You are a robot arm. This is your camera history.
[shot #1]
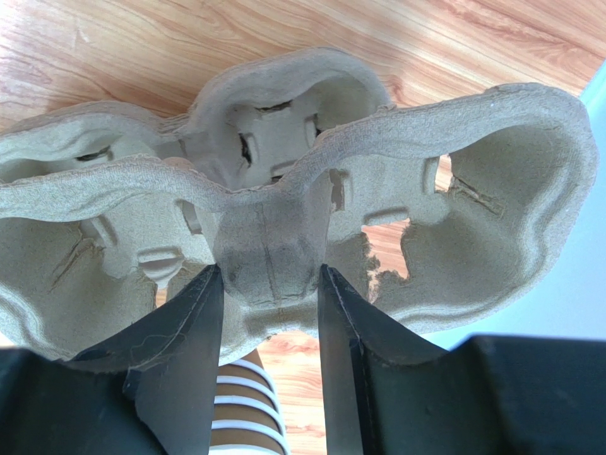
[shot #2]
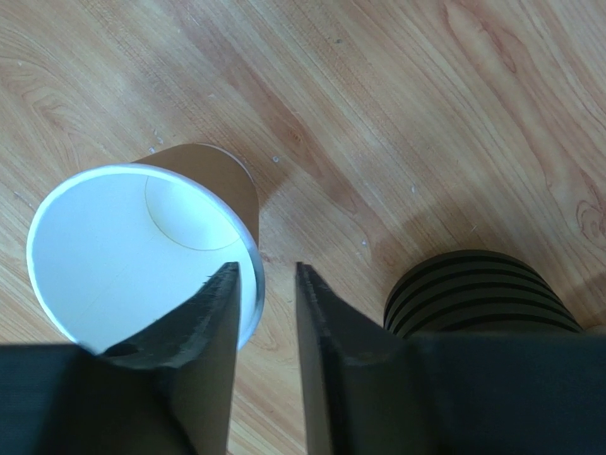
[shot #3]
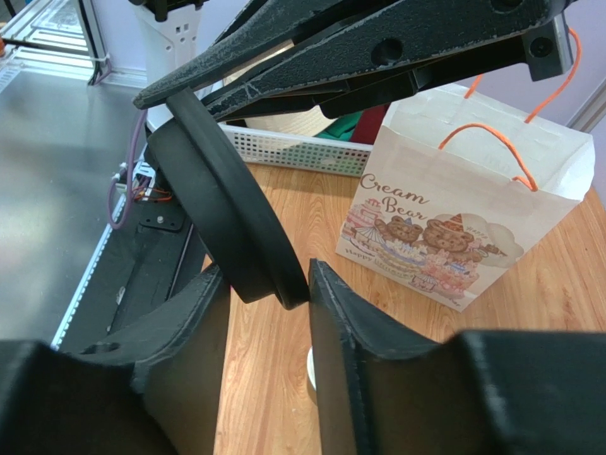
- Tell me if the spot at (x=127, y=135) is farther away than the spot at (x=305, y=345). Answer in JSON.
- {"result": true}
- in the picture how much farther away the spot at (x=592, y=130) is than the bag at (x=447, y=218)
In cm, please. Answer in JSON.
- {"result_cm": 37.5}
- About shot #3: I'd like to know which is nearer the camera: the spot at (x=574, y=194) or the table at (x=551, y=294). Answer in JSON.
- {"result": "spot at (x=574, y=194)"}
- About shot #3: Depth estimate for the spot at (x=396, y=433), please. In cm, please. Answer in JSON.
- {"result_cm": 5.6}
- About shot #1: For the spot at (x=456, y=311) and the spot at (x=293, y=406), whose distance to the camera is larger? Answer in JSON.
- {"result": "spot at (x=293, y=406)"}
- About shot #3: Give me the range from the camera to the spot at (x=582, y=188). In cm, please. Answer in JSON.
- {"result_cm": 43.0}
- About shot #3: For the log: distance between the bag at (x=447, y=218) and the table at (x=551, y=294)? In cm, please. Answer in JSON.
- {"result_cm": 30.1}
